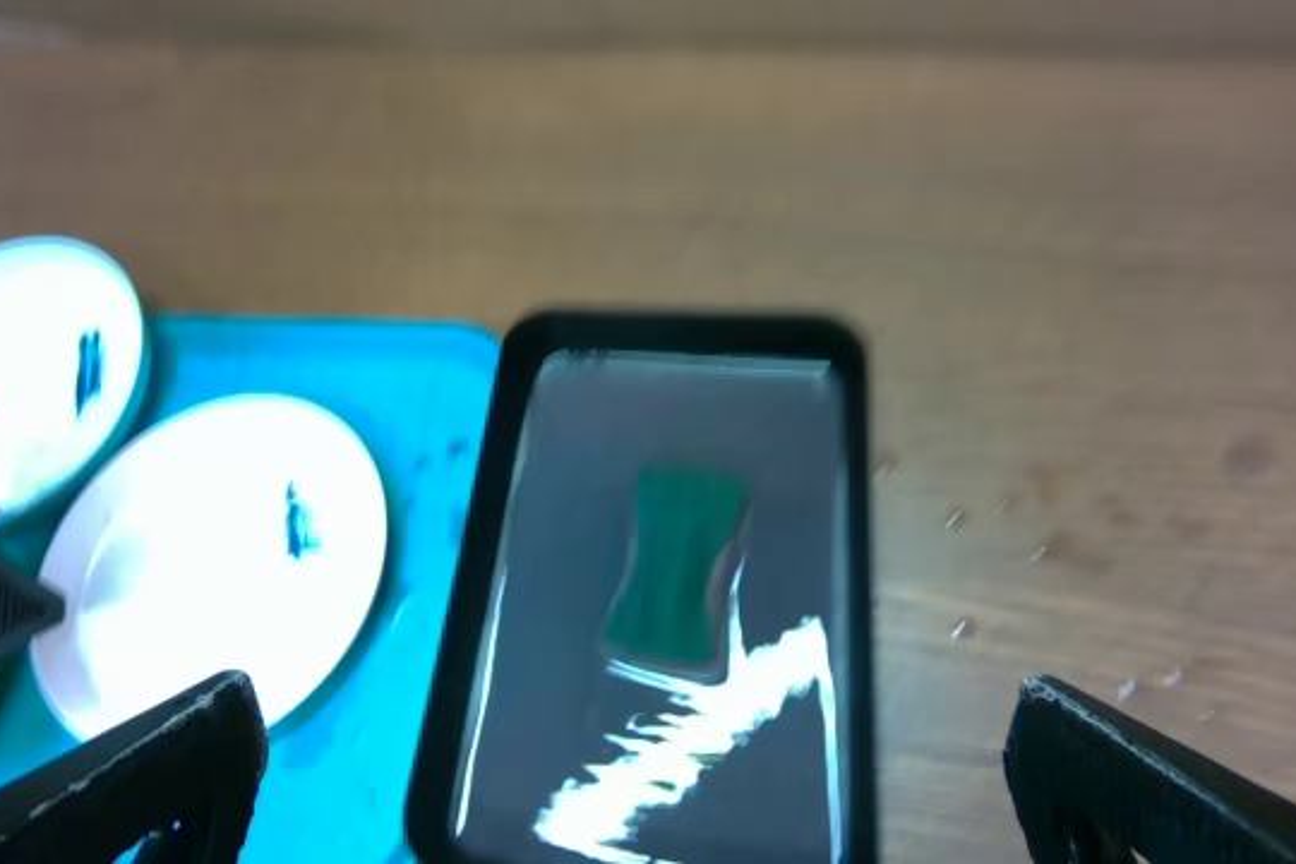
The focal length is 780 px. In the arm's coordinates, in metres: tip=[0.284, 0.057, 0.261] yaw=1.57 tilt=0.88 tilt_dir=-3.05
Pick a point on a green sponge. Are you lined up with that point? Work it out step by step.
Green sponge: pixel (668, 620)
Where the gripper would land, going straight down: (701, 775)
Error right in the image ≈ -0.014 m
Error up in the image ≈ 0.065 m
Image right, in the arm's axes = (cos(yaw), sin(yaw)) = (cos(1.57), sin(1.57)) = (0.001, 1.000)
Image up, in the arm's axes = (-sin(yaw), cos(yaw)) = (-1.000, 0.001)
Move = error right × image right + error up × image up = -0.014 × (0.001, 1.000) + 0.065 × (-1.000, 0.001) = (-0.065, -0.014) m
Goal = tip + move = (0.284, 0.057) + (-0.065, -0.014) = (0.219, 0.043) m
Distance to move = √((-0.065)² + (-0.014)²) = 0.066 m
Lined up (within 0.02 m)? 0.066 ≥ 0.02, so no
